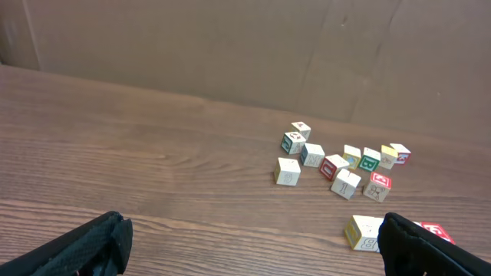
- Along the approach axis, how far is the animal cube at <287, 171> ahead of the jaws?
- 0.233 m ahead.
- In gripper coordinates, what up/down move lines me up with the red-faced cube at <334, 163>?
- You'd move 0.139 m down.
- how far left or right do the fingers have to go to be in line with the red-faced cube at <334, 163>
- 0.141 m right.
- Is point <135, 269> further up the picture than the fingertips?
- No.
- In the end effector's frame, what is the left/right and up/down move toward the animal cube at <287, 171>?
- Shift 0.059 m right and 0.129 m down.
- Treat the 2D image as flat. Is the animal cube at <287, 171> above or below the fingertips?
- In the 2D image, the animal cube at <287, 171> is above the fingertips.
